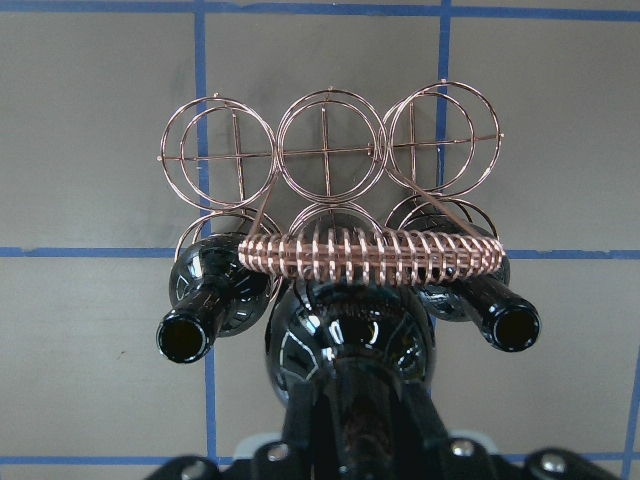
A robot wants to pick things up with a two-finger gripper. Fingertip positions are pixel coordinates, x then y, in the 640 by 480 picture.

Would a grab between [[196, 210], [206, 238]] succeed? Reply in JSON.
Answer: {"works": false, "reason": "slips"}

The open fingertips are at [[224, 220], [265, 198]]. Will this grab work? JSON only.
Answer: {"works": false, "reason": "finger_hits_object"}

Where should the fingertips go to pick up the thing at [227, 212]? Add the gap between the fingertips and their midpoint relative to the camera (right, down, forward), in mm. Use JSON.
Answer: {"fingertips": [[233, 191], [251, 230]], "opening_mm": 41, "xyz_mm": [-81, -25, 446]}

